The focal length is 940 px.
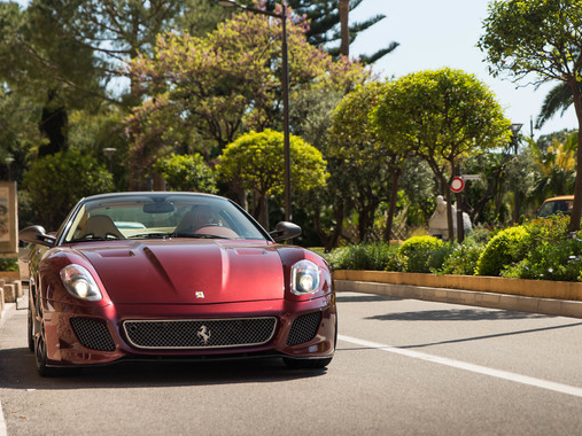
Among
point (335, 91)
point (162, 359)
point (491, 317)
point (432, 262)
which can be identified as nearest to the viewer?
point (162, 359)

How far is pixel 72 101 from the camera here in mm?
44520

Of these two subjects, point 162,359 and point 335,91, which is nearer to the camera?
point 162,359

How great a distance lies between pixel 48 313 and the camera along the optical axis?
21.0 ft

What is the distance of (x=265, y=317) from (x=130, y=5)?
3850cm

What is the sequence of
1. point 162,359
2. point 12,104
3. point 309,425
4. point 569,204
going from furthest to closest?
point 12,104 > point 569,204 > point 162,359 > point 309,425

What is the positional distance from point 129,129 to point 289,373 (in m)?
40.6

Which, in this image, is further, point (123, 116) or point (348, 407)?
point (123, 116)

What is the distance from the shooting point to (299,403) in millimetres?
5603

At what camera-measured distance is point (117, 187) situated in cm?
5847

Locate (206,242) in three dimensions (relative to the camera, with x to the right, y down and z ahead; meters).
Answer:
(-0.65, 0.19, 7.18)

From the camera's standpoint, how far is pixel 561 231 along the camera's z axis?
15.6 metres

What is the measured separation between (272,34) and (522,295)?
85.1 ft

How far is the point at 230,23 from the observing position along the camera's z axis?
38140 millimetres

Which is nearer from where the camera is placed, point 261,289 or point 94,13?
point 261,289

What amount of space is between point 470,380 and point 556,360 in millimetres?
1385

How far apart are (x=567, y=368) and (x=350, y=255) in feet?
52.8

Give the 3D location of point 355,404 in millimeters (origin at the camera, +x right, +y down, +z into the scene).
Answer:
(383, 1110, 5574)

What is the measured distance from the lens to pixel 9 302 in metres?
18.2

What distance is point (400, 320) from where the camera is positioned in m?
12.0

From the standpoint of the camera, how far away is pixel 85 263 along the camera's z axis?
21.2 ft

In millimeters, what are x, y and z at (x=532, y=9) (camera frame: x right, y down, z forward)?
(3822, -3304, 14750)

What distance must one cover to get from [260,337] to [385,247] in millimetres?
16306
